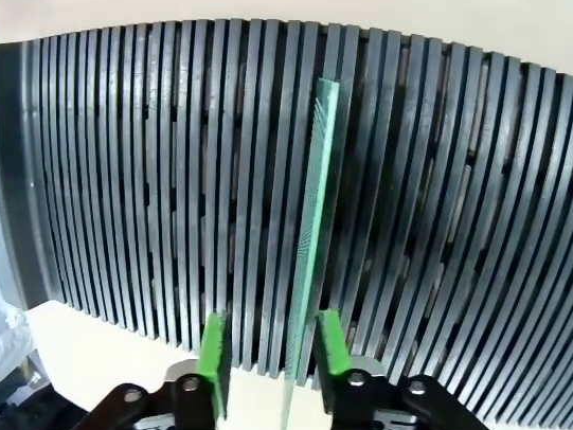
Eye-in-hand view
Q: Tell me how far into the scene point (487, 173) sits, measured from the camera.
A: 0.140 m
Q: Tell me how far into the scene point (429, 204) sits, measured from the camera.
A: 0.148 m
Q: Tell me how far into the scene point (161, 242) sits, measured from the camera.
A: 0.194 m
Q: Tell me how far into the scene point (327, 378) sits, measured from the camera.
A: 0.112 m
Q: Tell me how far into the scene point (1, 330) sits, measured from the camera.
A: 1.823 m
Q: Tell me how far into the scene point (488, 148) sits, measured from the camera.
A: 0.134 m
